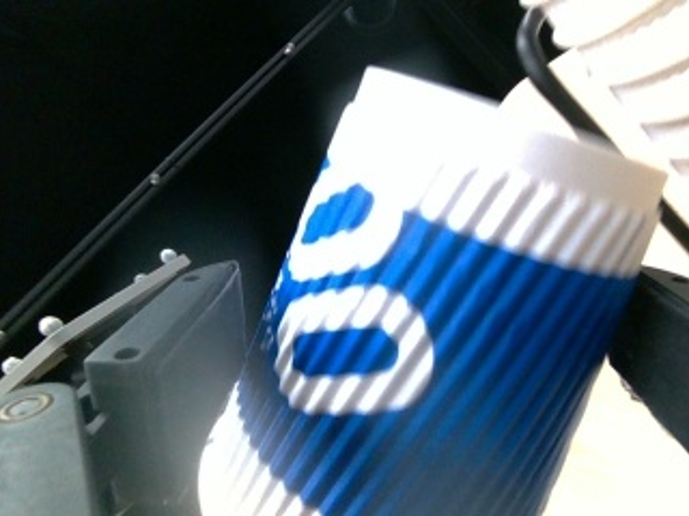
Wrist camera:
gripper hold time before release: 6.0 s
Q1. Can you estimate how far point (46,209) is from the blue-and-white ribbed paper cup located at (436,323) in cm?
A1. 124.8 centimetres

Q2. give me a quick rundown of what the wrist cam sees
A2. A blue and white ribbed cup fills the middle of the view, tilted, with dark gripper parts on either side. The background is mostly black on the left, with a thin dark rod or cable running diagonally. The right side is bright and washed out, with a white ribbed object and a black cable at the top.

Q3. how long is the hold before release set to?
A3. 6.0 s

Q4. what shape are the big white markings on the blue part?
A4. Rounded oval rings, like zeros

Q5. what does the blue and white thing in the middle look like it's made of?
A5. It looks like ribbed paper or card.

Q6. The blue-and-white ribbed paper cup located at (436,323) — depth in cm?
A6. 5.9 centimetres

